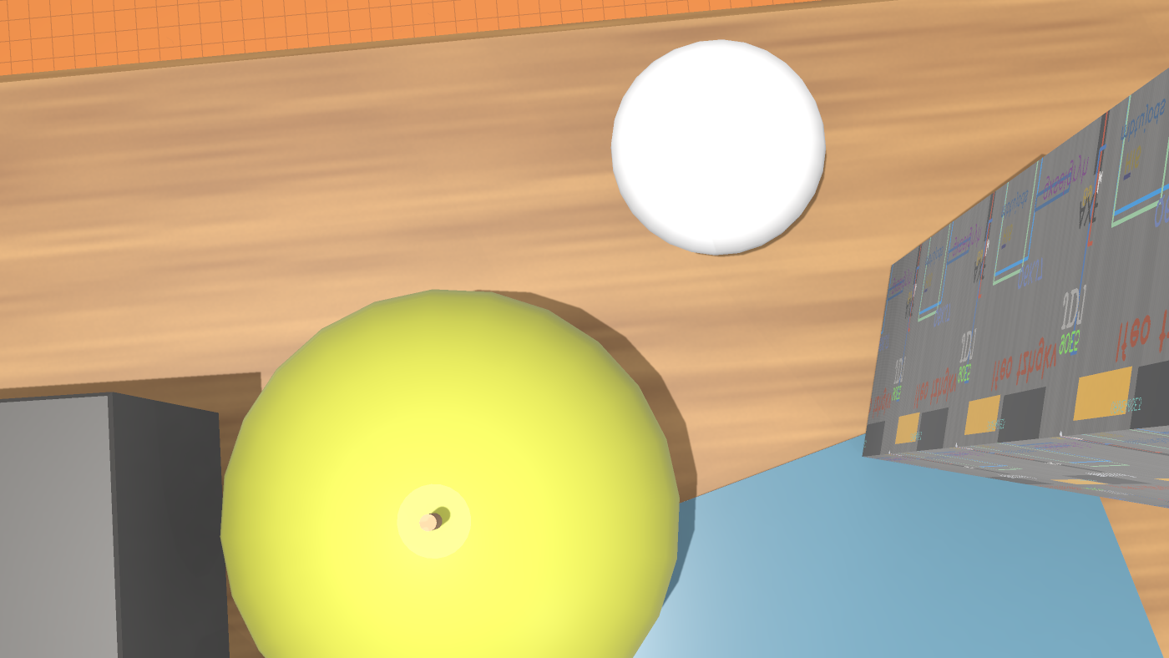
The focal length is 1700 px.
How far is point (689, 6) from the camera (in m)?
1.305
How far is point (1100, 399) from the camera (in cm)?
17.9
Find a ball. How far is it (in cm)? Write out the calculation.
Pixel: (718, 147)
Endpoints: (641, 222), (793, 70)
Size in the image = √((793 − 641)² + (222 − 70)²) = 215 px
True size ≈ 3.9 cm
Distance = focal length × true size / size in the image = 1700 × 3.9 / 215 = 30.8 cm
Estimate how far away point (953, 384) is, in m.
0.255
